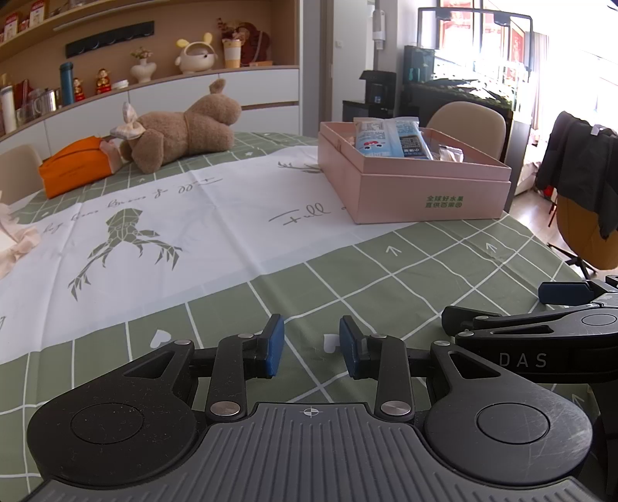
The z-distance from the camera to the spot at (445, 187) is 10 inches.
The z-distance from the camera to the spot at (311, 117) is 121 inches.
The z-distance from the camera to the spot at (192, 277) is 8 inches.
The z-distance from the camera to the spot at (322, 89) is 111 inches.
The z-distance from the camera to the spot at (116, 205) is 13 inches.
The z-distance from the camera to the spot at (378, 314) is 7 inches.
